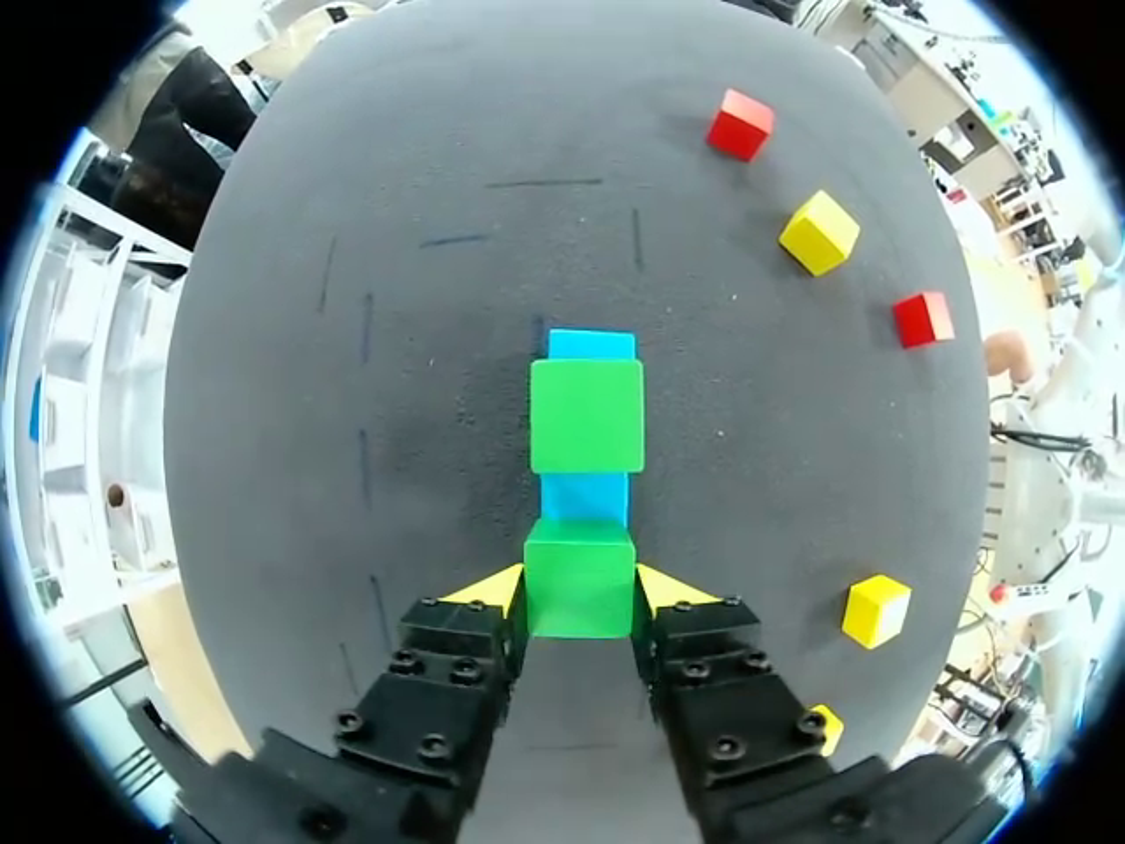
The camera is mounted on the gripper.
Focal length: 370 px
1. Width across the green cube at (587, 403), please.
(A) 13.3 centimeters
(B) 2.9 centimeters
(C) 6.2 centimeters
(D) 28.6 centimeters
(B)
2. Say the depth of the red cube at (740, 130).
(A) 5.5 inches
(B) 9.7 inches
(A)
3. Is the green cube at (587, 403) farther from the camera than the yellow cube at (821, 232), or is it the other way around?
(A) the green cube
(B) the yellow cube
(B)
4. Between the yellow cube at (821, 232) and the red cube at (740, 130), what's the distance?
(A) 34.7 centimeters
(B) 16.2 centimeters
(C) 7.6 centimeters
(C)
